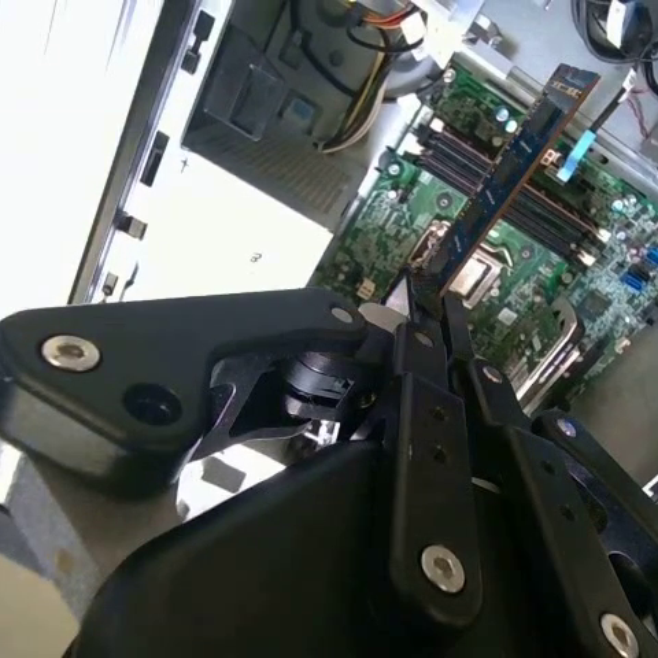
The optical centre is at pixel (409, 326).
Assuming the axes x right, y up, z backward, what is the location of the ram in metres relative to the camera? (0.032, 0.049, -0.155)
